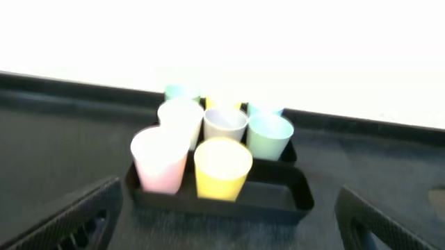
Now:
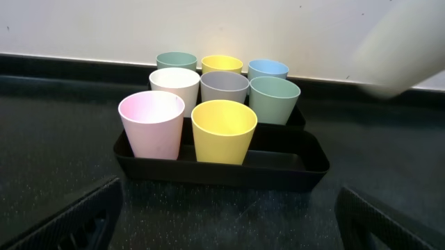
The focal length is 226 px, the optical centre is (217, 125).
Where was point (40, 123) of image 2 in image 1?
[57, 145]
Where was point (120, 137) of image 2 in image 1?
[130, 169]
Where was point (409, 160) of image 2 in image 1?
[389, 197]
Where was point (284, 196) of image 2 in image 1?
[273, 229]
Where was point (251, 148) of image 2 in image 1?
[247, 181]
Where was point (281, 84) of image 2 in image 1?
[276, 124]
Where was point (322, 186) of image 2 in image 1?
[307, 220]
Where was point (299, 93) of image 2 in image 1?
[291, 133]
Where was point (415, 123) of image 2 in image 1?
[401, 157]
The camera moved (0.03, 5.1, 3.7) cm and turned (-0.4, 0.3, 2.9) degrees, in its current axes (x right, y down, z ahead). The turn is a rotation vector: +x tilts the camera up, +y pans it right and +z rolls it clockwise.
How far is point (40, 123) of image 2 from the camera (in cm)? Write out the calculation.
In image 1: (57, 145)
Lens distortion: small
With the camera's turn undone = (57, 145) rotated by (0.4, -0.3, -2.9) degrees = (57, 152)
Parallax in y = 152 - 123 = 29 px
Pixels from centre = 152 - 125 = 27 px
Depth = (focal length * move down - pixels from centre * move ahead) / parallax = (226 * 5.1 - 27 * 3.7) / 29 = (1152.6 - 99.9) / 29 = 1052.7 / 29 = 36.3 cm
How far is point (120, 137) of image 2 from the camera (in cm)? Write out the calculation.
In image 1: (130, 169)
Lens distortion: small
With the camera's turn undone = (130, 169) rotated by (0.4, -0.3, -2.9) degrees = (131, 172)
Parallax in y = 172 - 137 = 35 px
Pixels from centre = 172 - 125 = 47 px
Depth = (focal length * move down - pixels from centre * move ahead) / parallax = (226 * 5.1 - 47 * 3.7) / 35 = (1152.6 - 173.9) / 35 = 978.7 / 35 = 28.0 cm
